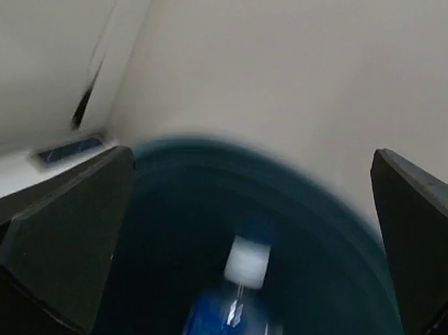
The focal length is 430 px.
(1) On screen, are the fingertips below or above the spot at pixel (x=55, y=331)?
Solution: In the picture, the fingertips are above the spot at pixel (x=55, y=331).
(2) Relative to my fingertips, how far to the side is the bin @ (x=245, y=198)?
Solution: Roughly 11 mm left.
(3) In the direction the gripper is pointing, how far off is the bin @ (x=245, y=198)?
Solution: 79 mm more.
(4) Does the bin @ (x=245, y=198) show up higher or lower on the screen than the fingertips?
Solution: The bin @ (x=245, y=198) is lower in the 2D image.
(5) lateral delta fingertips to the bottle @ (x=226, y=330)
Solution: 23 mm left, roughly.
